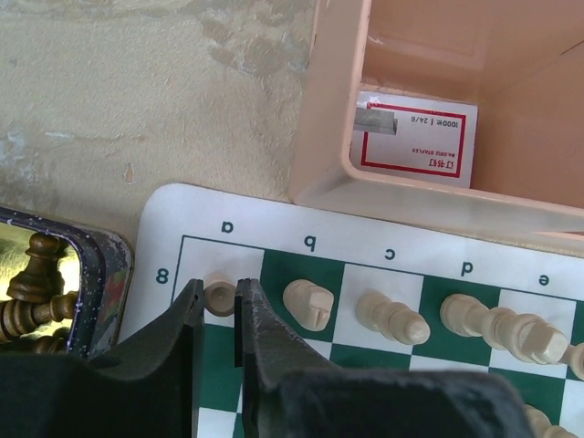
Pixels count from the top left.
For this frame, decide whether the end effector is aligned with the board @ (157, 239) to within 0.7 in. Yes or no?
no
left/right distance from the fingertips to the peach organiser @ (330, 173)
1.1 in to the right
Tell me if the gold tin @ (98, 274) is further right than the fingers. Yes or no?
no
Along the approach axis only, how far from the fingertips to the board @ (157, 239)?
approx. 1.2 in
